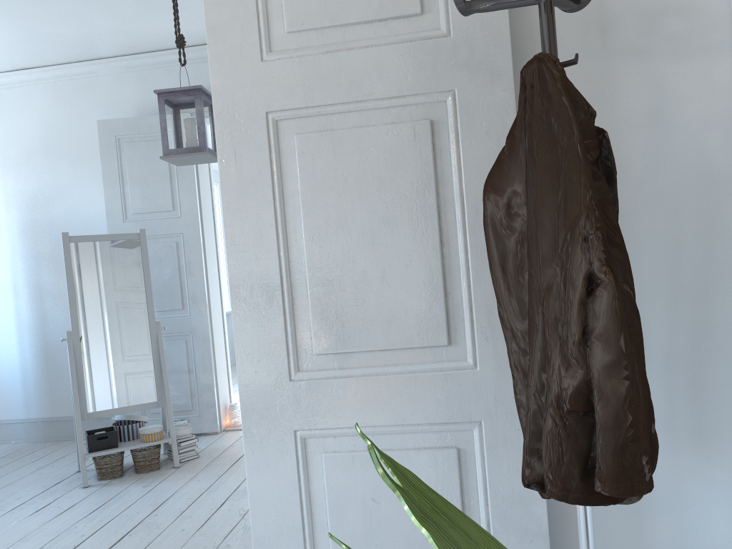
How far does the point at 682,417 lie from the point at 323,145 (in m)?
1.00

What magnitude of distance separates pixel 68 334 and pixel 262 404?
282cm

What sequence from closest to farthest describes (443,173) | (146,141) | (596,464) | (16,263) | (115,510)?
1. (596,464)
2. (443,173)
3. (115,510)
4. (146,141)
5. (16,263)

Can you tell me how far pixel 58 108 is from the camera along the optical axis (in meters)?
4.80

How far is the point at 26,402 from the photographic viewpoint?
4931 millimetres

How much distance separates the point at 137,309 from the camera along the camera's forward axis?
3996 millimetres

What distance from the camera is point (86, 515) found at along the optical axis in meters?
3.19

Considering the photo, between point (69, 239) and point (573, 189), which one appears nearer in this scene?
point (573, 189)

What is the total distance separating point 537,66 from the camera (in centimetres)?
102

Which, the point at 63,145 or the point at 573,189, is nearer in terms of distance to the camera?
the point at 573,189

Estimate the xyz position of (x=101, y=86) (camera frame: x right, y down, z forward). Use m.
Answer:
(-1.99, -1.50, 4.75)

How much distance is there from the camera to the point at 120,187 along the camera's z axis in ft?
15.0

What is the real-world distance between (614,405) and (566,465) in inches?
4.8

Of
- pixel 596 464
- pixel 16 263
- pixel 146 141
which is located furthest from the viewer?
pixel 16 263

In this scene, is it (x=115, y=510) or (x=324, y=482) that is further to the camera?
(x=115, y=510)

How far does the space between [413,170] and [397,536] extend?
81 cm

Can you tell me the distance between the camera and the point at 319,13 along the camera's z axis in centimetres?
139

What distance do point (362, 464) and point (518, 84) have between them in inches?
36.2

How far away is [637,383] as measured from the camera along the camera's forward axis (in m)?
0.96

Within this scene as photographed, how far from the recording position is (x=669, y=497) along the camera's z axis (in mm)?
1415

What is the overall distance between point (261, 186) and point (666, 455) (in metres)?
1.08

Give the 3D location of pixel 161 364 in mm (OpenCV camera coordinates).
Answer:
(-1284, 496, 3988)

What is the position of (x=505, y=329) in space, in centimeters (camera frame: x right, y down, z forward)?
(24, 7, 107)
